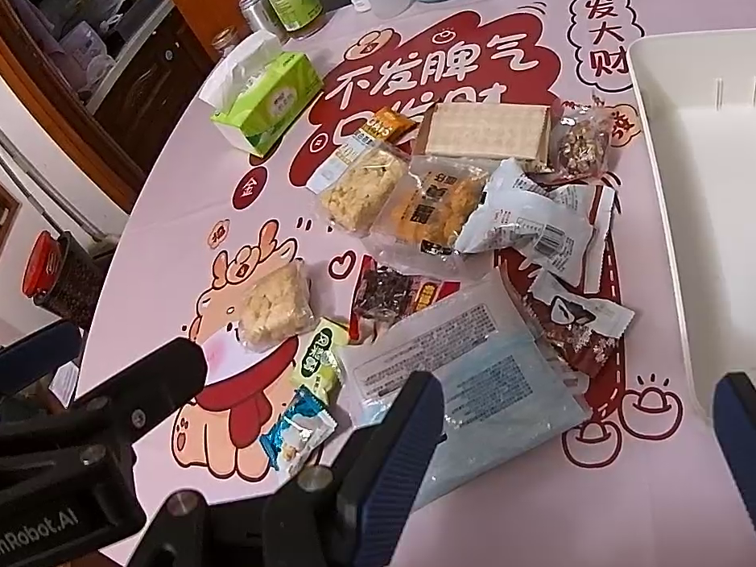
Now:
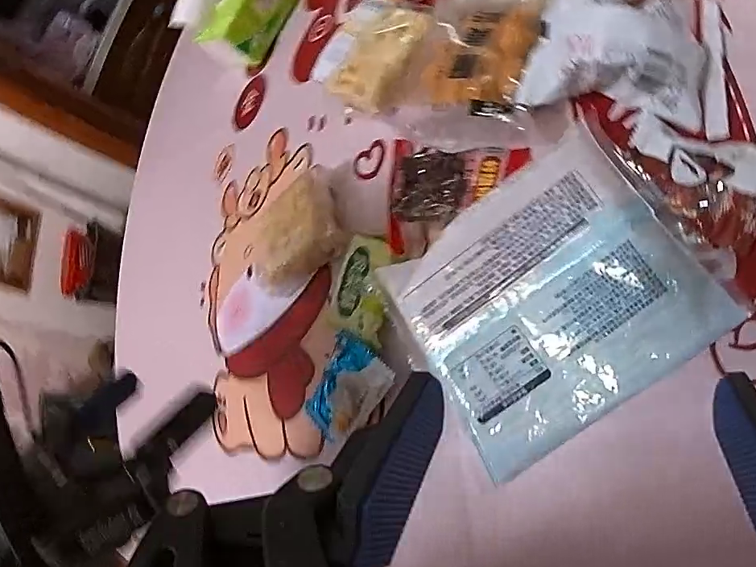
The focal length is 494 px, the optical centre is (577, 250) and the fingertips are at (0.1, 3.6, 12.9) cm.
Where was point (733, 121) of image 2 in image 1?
[603, 282]
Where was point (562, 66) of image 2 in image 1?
[487, 229]
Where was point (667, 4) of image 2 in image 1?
[572, 191]
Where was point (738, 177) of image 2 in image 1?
[597, 323]
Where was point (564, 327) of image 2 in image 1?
[460, 407]
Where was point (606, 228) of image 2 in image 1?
[498, 346]
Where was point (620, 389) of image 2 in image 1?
[492, 456]
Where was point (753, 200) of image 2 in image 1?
[605, 340]
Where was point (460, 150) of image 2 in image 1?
[410, 274]
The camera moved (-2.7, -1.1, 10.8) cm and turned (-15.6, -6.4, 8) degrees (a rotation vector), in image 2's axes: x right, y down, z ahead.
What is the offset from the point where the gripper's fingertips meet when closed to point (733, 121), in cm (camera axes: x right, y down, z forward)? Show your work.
Same point in image 1: (603, 282)
Lens distortion: too large to triangulate
Depth by eye ≈ 25.5 cm
Right of the camera ≈ 8.5 cm
Down from the camera ≈ -7.1 cm
Offset = (right, down, depth) − fingertips = (8.5, -7.1, 25.5) − (0.1, 3.6, 12.9) = (8.4, -10.7, 12.6) cm
Would closing now pinch that exact spot? no
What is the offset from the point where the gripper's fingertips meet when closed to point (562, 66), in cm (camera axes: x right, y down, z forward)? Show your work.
Same point in image 1: (487, 229)
Lens distortion: too large to triangulate
Depth by eye ≈ 23.8 cm
Right of the camera ≈ -0.8 cm
Down from the camera ≈ -9.3 cm
Offset = (right, down, depth) − fingertips = (-0.8, -9.3, 23.8) − (0.1, 3.6, 12.9) = (-0.9, -12.9, 10.9) cm
Would closing now pinch that exact spot? no
